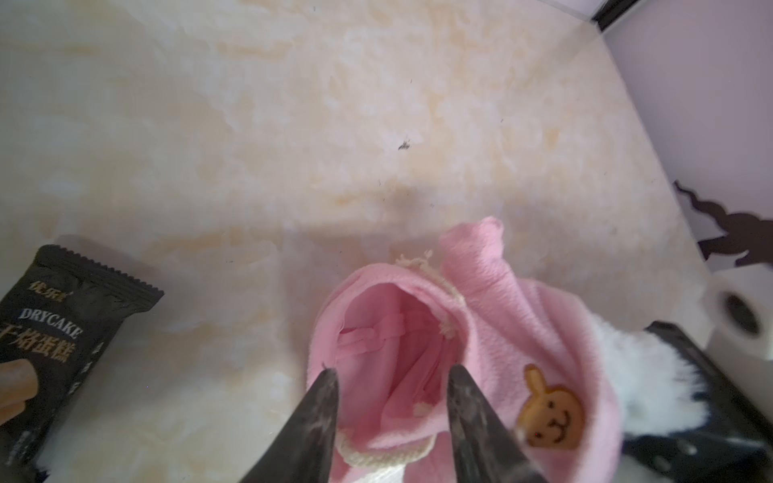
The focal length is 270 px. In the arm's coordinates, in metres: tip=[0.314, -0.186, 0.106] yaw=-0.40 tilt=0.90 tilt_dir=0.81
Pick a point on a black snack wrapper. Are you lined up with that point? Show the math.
Black snack wrapper: pixel (71, 299)
Going straight down, the gripper lands at: (327, 364)
Gap right in the picture ≈ -0.124 m
Gap up in the picture ≈ 0.032 m
Picture right, in the arm's axes = (cos(yaw), sin(yaw)) = (cos(-0.40), sin(-0.40)) = (0.921, -0.389)
Picture up, in the arm's axes = (-sin(yaw), cos(yaw)) = (0.389, 0.921)
Move = gap right × picture right + gap up × picture up = -0.124 × (0.921, -0.389) + 0.032 × (0.389, 0.921) = (-0.102, 0.078) m
New position = tip + move = (0.314, -0.186) + (-0.102, 0.078) = (0.212, -0.108) m
Distance to move = √((-0.102)² + 0.078²) = 0.128 m
Lined up (within 0.02 m)? 0.128 ≥ 0.02, so no
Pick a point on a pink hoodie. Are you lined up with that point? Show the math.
Pink hoodie: pixel (492, 317)
Going straight down, the gripper lands at: (327, 364)
Gap right in the picture ≈ 0.066 m
Gap up in the picture ≈ 0.024 m
Picture right, in the arm's axes = (cos(yaw), sin(yaw)) = (cos(-0.40), sin(-0.40)) = (0.921, -0.389)
Picture up, in the arm's axes = (-sin(yaw), cos(yaw)) = (0.389, 0.921)
Move = gap right × picture right + gap up × picture up = 0.066 × (0.921, -0.389) + 0.024 × (0.389, 0.921) = (0.070, -0.004) m
New position = tip + move = (0.314, -0.186) + (0.070, -0.004) = (0.384, -0.190) m
Distance to move = √(0.070² + (-0.004)²) = 0.070 m
Lined up (within 0.02 m)? 0.070 ≥ 0.02, so no
